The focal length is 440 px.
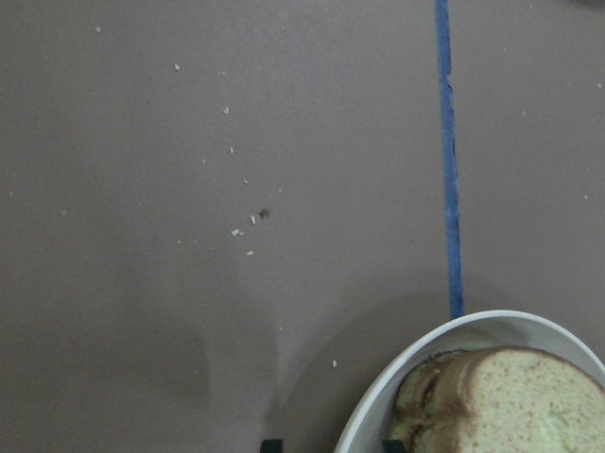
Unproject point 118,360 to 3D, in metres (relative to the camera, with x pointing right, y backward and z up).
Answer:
(-0.071, -0.169, -0.050)

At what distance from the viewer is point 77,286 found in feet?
0.55

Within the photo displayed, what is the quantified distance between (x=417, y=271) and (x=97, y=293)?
150 mm

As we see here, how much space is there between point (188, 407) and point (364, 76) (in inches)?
7.06

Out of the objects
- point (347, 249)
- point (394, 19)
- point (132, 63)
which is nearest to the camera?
point (132, 63)

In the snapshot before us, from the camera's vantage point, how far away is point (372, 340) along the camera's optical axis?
0.698 feet

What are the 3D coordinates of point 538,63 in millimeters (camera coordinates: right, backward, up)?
(154, -286, 108)

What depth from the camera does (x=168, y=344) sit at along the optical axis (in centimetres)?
17.7

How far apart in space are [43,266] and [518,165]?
25.5cm

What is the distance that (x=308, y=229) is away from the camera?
0.681 ft

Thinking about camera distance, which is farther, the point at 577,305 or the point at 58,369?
the point at 577,305

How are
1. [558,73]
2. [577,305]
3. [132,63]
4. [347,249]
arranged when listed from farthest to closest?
[558,73]
[577,305]
[347,249]
[132,63]

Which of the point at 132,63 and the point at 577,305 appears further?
the point at 577,305

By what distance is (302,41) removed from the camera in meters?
0.22

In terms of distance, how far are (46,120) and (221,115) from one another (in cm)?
6.9

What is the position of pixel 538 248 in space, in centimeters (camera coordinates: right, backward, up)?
(14.2, -26.4, -1.2)

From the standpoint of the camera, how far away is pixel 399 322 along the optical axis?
0.721 ft

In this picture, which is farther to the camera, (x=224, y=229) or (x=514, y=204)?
(x=514, y=204)

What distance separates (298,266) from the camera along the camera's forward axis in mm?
203

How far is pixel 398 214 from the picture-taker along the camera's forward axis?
22.8 centimetres

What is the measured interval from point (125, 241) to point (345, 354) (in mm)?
110

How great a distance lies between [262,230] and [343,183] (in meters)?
0.05

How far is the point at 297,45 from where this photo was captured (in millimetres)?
218
